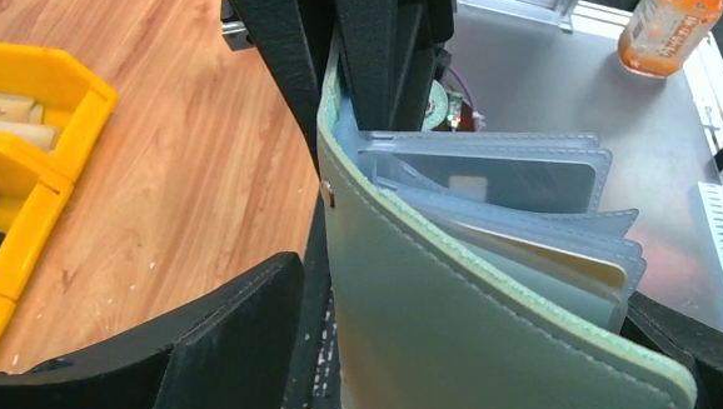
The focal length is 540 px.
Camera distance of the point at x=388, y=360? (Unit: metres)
Approximately 0.106 m

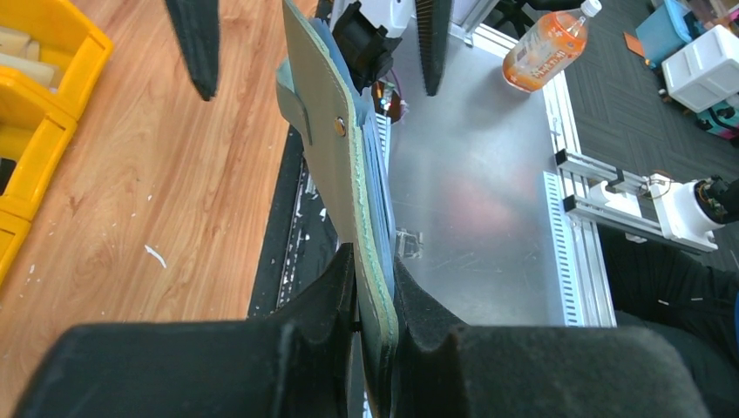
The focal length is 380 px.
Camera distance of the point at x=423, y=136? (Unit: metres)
Approximately 0.654 m

